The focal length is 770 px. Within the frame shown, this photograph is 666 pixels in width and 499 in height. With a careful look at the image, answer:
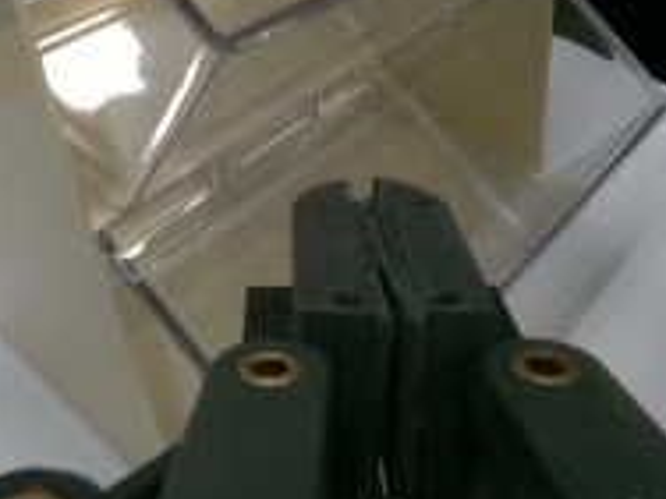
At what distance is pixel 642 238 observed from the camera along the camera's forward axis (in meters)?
0.411

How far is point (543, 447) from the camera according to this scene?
6.4 centimetres

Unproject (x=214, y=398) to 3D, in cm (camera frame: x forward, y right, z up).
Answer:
(6.8, -1.1, -1.3)

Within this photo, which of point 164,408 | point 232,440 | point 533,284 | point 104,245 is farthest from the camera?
point 533,284

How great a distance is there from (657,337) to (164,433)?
0.234 metres

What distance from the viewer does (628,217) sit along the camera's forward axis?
0.421m

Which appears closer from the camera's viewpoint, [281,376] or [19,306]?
[281,376]

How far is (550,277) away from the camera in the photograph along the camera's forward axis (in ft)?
1.263

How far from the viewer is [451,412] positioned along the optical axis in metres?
0.081

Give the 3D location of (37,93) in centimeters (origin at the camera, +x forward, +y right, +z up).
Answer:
(18.0, -7.2, 3.8)

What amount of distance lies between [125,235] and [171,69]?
0.244 feet

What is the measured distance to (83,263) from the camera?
0.219m

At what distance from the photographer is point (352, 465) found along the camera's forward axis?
8.2 centimetres

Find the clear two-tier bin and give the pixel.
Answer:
(313, 44)

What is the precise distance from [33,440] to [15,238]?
92mm

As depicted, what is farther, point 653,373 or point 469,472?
point 653,373

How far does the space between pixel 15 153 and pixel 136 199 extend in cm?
3.7

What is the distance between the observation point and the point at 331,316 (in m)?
0.080
